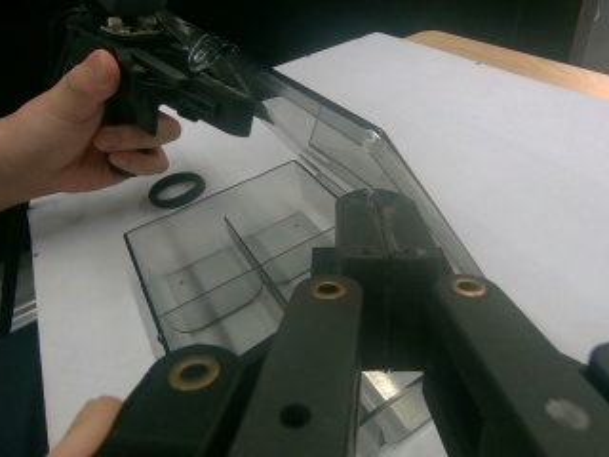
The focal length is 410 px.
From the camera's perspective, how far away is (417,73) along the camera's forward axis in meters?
0.475

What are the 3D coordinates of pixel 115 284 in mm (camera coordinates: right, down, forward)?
(-130, 39, 297)

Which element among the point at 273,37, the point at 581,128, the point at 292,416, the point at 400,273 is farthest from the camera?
the point at 273,37

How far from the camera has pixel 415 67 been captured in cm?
48.8

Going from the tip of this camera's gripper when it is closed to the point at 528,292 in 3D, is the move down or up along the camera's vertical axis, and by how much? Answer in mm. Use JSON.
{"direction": "down", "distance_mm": 28}

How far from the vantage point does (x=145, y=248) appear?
27.0 centimetres

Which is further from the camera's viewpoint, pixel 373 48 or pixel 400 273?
pixel 373 48

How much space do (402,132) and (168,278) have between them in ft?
0.791

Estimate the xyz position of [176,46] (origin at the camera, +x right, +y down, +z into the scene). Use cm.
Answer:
(-8.3, -11.9, 27.7)

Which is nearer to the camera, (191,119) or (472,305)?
(472,305)

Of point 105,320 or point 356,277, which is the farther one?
point 105,320

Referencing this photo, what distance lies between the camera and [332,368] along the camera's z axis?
0.056m

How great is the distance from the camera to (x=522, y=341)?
5.8cm

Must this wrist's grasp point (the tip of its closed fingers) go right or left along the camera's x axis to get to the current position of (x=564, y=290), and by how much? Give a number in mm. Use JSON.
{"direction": "right", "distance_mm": 130}

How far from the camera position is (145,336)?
258 millimetres

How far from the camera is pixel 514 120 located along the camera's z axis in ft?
1.203

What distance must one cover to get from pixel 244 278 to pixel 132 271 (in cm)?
9.0

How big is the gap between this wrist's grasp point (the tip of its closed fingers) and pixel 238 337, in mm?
151

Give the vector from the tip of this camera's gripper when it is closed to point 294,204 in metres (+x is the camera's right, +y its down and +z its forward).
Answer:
(-0.026, -0.026, 0.197)

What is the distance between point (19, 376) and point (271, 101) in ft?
0.959

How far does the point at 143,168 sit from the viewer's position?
317 mm

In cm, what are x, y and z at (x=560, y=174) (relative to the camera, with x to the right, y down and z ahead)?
(19.7, -4.2, 30.0)

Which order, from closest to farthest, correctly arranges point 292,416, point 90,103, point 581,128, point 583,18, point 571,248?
1. point 292,416
2. point 571,248
3. point 90,103
4. point 581,128
5. point 583,18

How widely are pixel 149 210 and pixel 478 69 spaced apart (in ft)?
1.261

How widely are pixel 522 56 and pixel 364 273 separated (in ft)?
1.841

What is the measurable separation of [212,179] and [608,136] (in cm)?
34.2

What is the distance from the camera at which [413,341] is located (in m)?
0.079
